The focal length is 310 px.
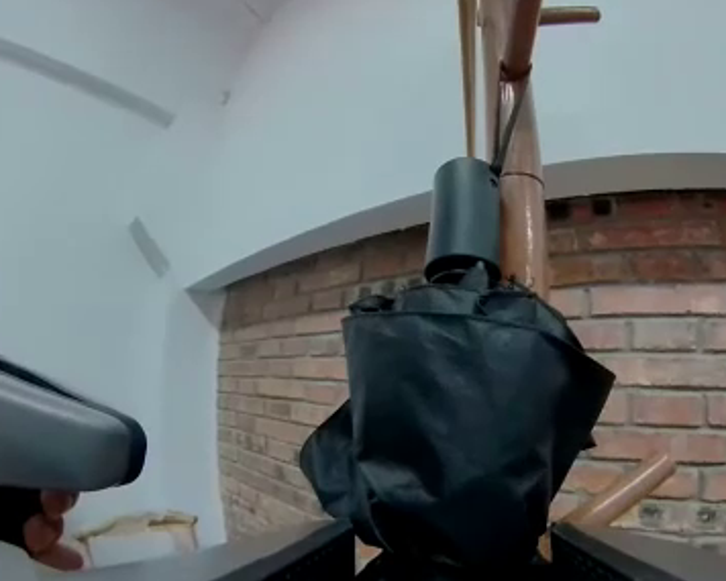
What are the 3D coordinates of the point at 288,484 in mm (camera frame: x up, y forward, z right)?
(-520, 774, -237)

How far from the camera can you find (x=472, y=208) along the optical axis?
0.381ft

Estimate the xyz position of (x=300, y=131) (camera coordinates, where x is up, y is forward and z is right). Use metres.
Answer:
(0.423, 0.846, -0.177)

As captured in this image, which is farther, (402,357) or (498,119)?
(498,119)

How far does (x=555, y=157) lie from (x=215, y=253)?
37.74 inches

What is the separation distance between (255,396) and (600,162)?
3.396 ft

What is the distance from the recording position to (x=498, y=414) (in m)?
0.07

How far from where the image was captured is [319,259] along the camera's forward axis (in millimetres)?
890

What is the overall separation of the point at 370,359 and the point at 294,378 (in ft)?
2.65

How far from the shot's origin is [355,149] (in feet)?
2.17

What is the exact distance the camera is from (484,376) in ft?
0.23

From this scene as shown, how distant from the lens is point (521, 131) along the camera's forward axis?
0.521 feet

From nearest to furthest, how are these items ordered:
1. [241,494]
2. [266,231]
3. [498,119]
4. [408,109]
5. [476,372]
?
1. [476,372]
2. [498,119]
3. [408,109]
4. [266,231]
5. [241,494]

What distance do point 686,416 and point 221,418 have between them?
133.9 centimetres

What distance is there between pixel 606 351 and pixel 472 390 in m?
0.46

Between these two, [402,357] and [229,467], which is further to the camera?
[229,467]

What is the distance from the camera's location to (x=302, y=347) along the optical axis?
0.85 metres

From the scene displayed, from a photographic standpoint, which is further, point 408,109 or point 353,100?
point 353,100

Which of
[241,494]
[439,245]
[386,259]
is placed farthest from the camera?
[241,494]

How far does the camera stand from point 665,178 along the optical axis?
1.039 feet

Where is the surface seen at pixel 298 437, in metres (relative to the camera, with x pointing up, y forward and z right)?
(-0.378, 0.781, -0.187)

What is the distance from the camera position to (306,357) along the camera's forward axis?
82.6 cm

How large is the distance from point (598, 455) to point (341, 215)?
0.63 m
